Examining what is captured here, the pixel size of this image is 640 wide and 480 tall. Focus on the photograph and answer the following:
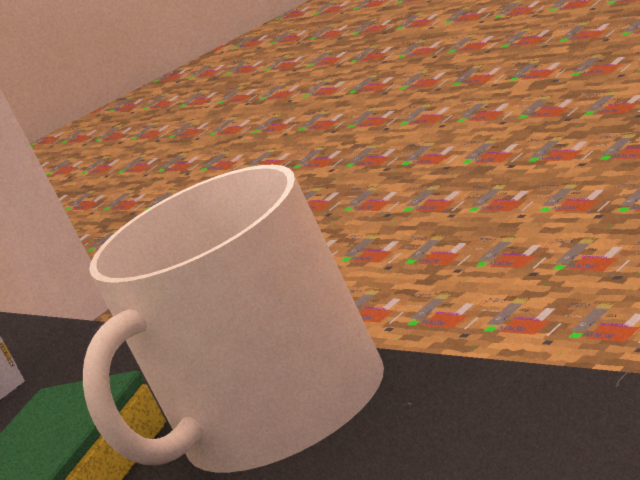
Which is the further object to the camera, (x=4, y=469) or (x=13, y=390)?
(x=13, y=390)

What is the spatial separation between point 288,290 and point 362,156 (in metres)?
2.47

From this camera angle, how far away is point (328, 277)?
0.68m

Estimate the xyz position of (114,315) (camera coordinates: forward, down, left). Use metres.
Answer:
(0.683, 0.029, 0.080)

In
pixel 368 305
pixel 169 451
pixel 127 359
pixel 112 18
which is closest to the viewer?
pixel 169 451

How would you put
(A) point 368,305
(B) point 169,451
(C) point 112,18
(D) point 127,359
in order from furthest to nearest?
(C) point 112,18
(A) point 368,305
(D) point 127,359
(B) point 169,451

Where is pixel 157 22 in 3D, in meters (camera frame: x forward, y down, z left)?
(4.277, -0.528, 0.394)

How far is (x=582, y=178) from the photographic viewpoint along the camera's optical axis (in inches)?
102.94

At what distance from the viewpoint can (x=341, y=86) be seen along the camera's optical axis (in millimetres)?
3577

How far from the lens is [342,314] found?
0.69 metres

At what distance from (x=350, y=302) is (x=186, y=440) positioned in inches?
3.34

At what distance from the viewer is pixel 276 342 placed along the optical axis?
26.16 inches

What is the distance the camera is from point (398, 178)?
295.0 cm

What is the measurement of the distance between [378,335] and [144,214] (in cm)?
171.2

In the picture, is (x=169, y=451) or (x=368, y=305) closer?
(x=169, y=451)

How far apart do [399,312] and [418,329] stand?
8.2 cm

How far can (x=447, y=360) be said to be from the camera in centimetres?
69.5

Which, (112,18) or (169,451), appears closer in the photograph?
(169,451)

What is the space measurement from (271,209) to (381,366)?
0.09 meters

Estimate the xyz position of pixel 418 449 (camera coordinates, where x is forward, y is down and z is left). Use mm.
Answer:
(640, 76, -36)

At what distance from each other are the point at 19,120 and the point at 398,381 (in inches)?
143.36

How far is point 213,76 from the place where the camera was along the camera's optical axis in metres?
4.09

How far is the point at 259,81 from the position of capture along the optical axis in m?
3.88
